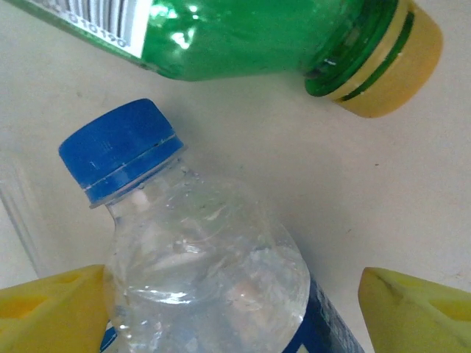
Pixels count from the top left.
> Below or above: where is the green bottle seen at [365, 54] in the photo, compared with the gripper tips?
above
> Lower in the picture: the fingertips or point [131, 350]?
point [131, 350]
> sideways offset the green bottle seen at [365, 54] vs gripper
right 29 millimetres
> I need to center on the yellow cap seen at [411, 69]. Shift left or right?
right
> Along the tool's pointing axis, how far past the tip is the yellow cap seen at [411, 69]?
5 millimetres
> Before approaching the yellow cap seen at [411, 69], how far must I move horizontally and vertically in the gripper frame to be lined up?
right 41 millimetres; up 64 millimetres
